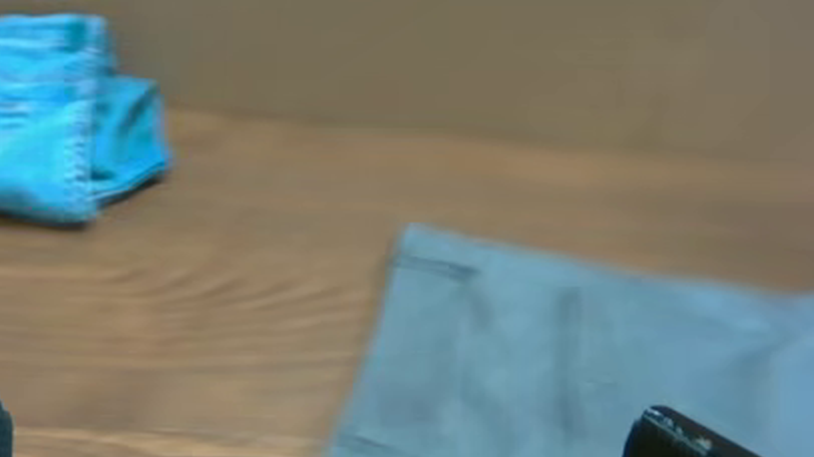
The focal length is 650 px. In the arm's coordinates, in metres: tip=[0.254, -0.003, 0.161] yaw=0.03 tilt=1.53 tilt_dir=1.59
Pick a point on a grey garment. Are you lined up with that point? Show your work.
Grey garment: pixel (536, 341)
Spot straight below the gripper: below the image
Error right in the image ≈ 0.141 m
Error up in the image ≈ 0.210 m
Image right, in the arm's axes = (cos(yaw), sin(yaw)) = (cos(0.03), sin(0.03)) = (1.000, 0.030)
Image up, in the arm's axes = (-sin(yaw), cos(yaw)) = (-0.030, 1.000)
Move = error right × image right + error up × image up = 0.141 × (1.000, 0.030) + 0.210 × (-0.030, 1.000) = (0.135, 0.214) m
Goal = tip + move = (0.254, -0.003) + (0.135, 0.214) = (0.389, 0.211) m
Distance to move = √(0.135² + 0.214²) = 0.253 m
Lined up (within 0.02 m)? 0.253 ≥ 0.02, so no
